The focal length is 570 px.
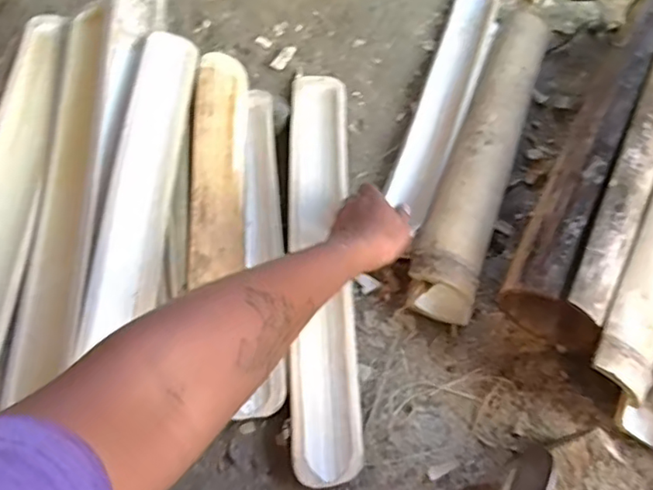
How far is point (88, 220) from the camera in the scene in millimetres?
553

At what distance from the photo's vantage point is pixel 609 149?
57.1 centimetres

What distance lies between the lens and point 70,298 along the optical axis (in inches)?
20.41

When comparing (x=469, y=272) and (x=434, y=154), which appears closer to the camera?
(x=469, y=272)

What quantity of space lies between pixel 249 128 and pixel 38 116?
220 millimetres

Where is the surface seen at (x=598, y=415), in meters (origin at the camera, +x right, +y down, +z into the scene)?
(0.263, 0.164, 0.558)

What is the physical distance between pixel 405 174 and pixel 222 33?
1.184 ft

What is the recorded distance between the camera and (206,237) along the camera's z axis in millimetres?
593

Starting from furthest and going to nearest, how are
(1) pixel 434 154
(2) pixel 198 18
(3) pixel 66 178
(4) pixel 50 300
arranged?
(2) pixel 198 18, (1) pixel 434 154, (3) pixel 66 178, (4) pixel 50 300

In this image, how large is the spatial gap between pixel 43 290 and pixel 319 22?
52.4cm

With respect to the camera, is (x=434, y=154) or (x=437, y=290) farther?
(x=434, y=154)

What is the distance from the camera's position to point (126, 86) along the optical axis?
62.8 cm

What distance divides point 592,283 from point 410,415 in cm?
21.1

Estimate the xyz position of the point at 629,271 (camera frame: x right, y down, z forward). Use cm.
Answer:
(28.5, 2.4, 52.7)

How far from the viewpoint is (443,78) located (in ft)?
2.419

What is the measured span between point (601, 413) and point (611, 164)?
0.244 meters

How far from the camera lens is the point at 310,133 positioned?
71.4cm

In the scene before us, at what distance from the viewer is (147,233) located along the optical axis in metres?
0.561

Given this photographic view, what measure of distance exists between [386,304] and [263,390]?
16.0 cm

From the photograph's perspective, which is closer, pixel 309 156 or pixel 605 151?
pixel 605 151

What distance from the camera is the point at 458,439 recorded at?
0.555 m

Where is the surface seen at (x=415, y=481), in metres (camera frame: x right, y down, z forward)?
(0.082, 0.212, 0.541)

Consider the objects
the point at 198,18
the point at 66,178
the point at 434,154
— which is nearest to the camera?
the point at 66,178
